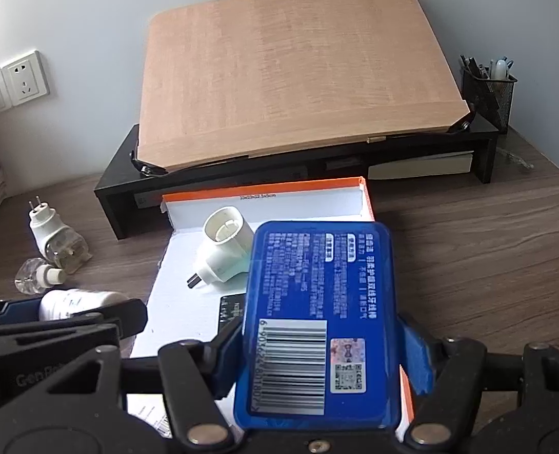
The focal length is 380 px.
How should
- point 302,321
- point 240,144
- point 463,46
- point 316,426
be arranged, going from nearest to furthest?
1. point 316,426
2. point 302,321
3. point 240,144
4. point 463,46

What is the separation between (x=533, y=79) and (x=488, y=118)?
0.174 meters

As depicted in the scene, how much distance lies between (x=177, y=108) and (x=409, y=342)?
15.99 inches

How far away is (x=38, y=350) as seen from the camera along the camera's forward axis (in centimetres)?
9.8

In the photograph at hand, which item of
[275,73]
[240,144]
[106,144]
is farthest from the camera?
[106,144]

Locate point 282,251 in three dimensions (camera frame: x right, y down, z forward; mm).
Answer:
(1, 9, 142)

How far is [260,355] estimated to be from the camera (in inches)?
4.69

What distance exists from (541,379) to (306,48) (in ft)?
1.528

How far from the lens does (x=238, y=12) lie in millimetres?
478

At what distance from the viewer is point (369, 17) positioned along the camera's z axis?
459 millimetres

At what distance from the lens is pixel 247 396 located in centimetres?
11.1

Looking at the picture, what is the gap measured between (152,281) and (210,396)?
1.144ft

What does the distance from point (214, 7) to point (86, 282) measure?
1.342 feet

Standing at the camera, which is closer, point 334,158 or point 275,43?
point 275,43

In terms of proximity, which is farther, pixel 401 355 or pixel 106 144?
pixel 106 144

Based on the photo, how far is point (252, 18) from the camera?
47.2 cm

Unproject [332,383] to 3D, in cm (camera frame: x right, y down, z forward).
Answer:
(1.6, 4.8, 11.1)

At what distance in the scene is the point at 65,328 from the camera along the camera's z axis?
0.123m

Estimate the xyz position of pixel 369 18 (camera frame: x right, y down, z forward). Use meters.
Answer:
(0.117, -0.287, 0.459)

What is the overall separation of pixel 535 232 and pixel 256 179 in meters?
0.340

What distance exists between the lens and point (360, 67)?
17.12 inches

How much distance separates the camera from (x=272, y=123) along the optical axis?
403 mm

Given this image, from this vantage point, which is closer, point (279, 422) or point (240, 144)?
point (279, 422)
